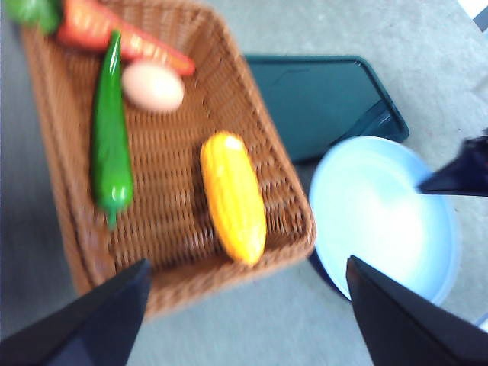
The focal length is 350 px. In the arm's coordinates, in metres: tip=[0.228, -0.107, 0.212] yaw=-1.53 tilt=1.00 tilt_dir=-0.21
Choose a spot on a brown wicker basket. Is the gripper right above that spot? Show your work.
Brown wicker basket: pixel (165, 228)
Spot straight below the gripper: (162, 350)
Gap right in the image ≈ -0.014 m
Gap up in the image ≈ 0.096 m
Image right, in the arm's axes = (cos(yaw), sin(yaw)) = (cos(-1.53), sin(-1.53)) = (0.041, -0.999)
Image up, in the arm's axes = (-sin(yaw), cos(yaw)) = (0.999, 0.041)
Move = gap right · image right + gap up · image up = -0.014 · (0.041, -0.999) + 0.096 · (0.999, 0.041) = (0.095, 0.018) m
Target = tip + move = (0.228, -0.107) + (0.095, 0.018) = (0.323, -0.089) m
Length of the move = √(0.095² + 0.018²) = 0.097 m
Lined up (within 0.02 m)? 0.097 ≥ 0.02, so no
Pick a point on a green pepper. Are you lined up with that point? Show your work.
Green pepper: pixel (112, 184)
Spot straight below the gripper: (162, 350)
Gap right in the image ≈ -0.063 m
Gap up in the image ≈ 0.107 m
Image right, in the arm's axes = (cos(yaw), sin(yaw)) = (cos(-1.53), sin(-1.53)) = (0.041, -0.999)
Image up, in the arm's axes = (-sin(yaw), cos(yaw)) = (0.999, 0.041)
Move = gap right · image right + gap up · image up = -0.063 · (0.041, -0.999) + 0.107 · (0.999, 0.041) = (0.104, 0.067) m
Target = tip + move = (0.228, -0.107) + (0.104, 0.067) = (0.332, -0.040) m
Length of the move = √(0.104² + 0.067²) = 0.124 m
Lined up (within 0.02 m)? 0.124 ≥ 0.02, so no
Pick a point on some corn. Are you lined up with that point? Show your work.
Corn: pixel (236, 205)
Spot straight below the gripper: (162, 350)
Gap right in the image ≈ 0.032 m
Gap up in the image ≈ 0.094 m
Image right, in the arm's axes = (cos(yaw), sin(yaw)) = (cos(-1.53), sin(-1.53)) = (0.041, -0.999)
Image up, in the arm's axes = (-sin(yaw), cos(yaw)) = (0.999, 0.041)
Move = gap right · image right + gap up · image up = 0.032 · (0.041, -0.999) + 0.094 · (0.999, 0.041) = (0.095, -0.028) m
Target = tip + move = (0.228, -0.107) + (0.095, -0.028) = (0.323, -0.135) m
Length of the move = √(0.095² + (-0.028)²) = 0.099 m
Lined up (within 0.02 m)? 0.099 ≥ 0.02, so no
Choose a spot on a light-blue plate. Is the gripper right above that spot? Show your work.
Light-blue plate: pixel (374, 216)
Spot straight below the gripper: (162, 350)
Gap right in the image ≈ 0.239 m
Gap up in the image ≈ 0.162 m
Image right, in the arm's axes = (cos(yaw), sin(yaw)) = (cos(-1.53), sin(-1.53)) = (0.041, -0.999)
Image up, in the arm's axes = (-sin(yaw), cos(yaw)) = (0.999, 0.041)
Move = gap right · image right + gap up · image up = 0.239 · (0.041, -0.999) + 0.162 · (0.999, 0.041) = (0.172, -0.232) m
Target = tip + move = (0.228, -0.107) + (0.172, -0.232) = (0.400, -0.339) m
Length of the move = √(0.172² + (-0.232)²) = 0.289 m
Lined up (within 0.02 m)? 0.289 ≥ 0.02, so no
